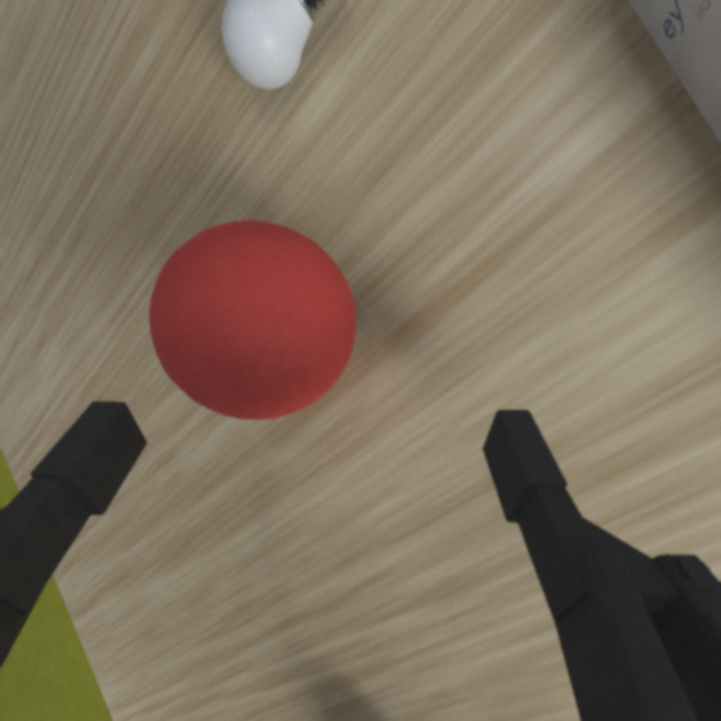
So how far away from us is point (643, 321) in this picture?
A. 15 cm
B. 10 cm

B. 10 cm

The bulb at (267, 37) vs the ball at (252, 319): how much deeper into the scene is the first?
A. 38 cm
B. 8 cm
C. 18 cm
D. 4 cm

D. 4 cm

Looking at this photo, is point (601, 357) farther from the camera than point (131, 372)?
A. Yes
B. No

B. No

